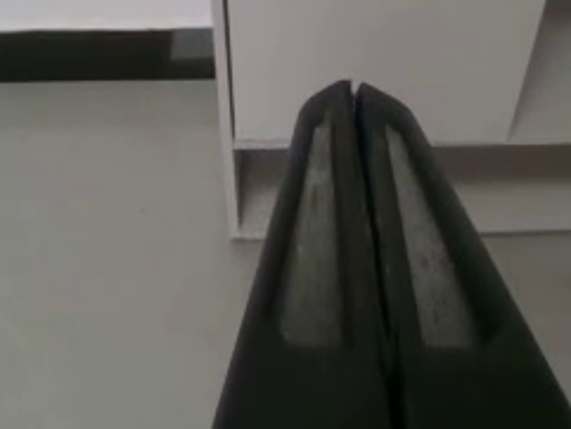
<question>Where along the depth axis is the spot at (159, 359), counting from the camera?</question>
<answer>About 29.0in</answer>
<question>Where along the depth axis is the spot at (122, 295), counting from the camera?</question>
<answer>About 30.7in</answer>
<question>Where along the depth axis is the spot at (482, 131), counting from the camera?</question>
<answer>About 27.5in</answer>
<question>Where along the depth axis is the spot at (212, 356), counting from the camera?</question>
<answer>About 29.0in</answer>
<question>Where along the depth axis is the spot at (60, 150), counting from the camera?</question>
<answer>About 35.7in</answer>
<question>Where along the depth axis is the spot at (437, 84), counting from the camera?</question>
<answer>About 25.7in</answer>
